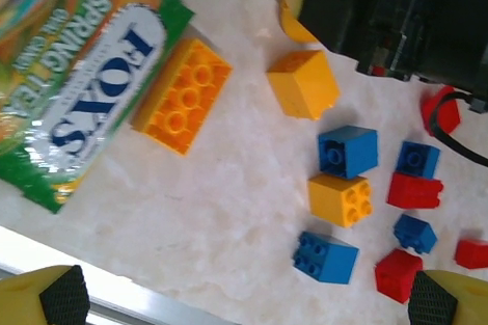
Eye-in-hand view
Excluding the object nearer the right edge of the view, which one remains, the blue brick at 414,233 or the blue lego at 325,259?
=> the blue lego
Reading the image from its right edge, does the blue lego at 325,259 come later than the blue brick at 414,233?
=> yes
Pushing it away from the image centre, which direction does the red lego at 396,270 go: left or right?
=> right
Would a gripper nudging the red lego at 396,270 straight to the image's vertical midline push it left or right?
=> left
